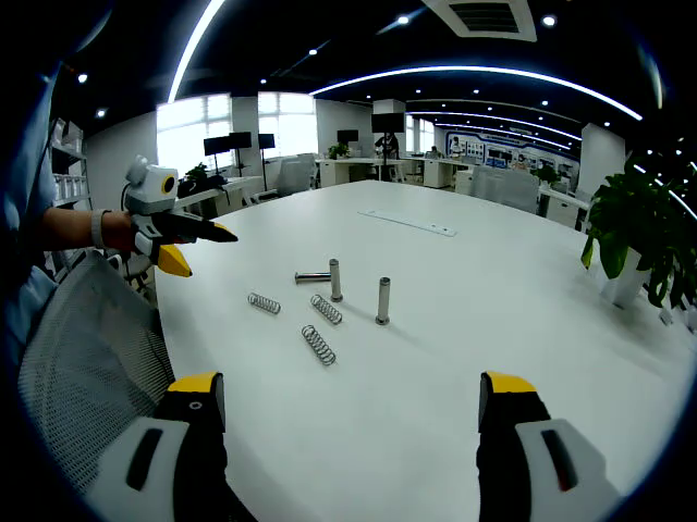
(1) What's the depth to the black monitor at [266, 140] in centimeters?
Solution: 393.9 centimetres
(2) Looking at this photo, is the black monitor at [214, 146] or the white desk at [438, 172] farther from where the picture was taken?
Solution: the white desk
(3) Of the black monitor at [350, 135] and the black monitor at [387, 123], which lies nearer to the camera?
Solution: the black monitor at [387, 123]
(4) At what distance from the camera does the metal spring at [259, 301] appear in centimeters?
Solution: 30.1 centimetres
